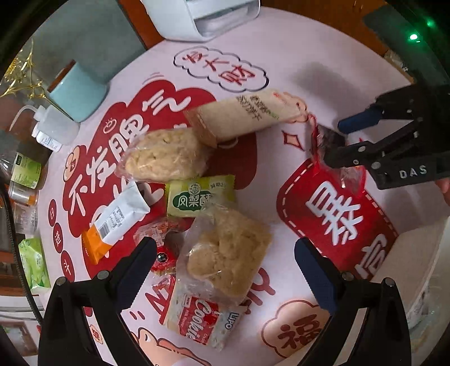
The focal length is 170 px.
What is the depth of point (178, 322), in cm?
13.4
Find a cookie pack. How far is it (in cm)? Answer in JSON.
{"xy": [203, 321], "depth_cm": 13.0}
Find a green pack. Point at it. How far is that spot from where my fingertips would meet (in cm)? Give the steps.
Where the fingertips would meet: pixel (223, 236), depth ≈ 13.1 cm
Green pack: pixel (199, 196), depth ≈ 16.1 cm
Ahead = object depth − fingertip depth = 16.1 − 13.1 = 3.0 cm
Right of the fingertips ≈ -2.3 cm
Down from the fingertips ≈ -3.0 cm
Straight-line distance = √(ahead² + right² + down²) = √(3.0² + (-2.3)² + (-3.0)²) = 4.8 cm
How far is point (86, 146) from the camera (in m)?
0.246
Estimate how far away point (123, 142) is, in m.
0.223
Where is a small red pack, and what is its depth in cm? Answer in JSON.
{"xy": [161, 242], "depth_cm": 14.2}
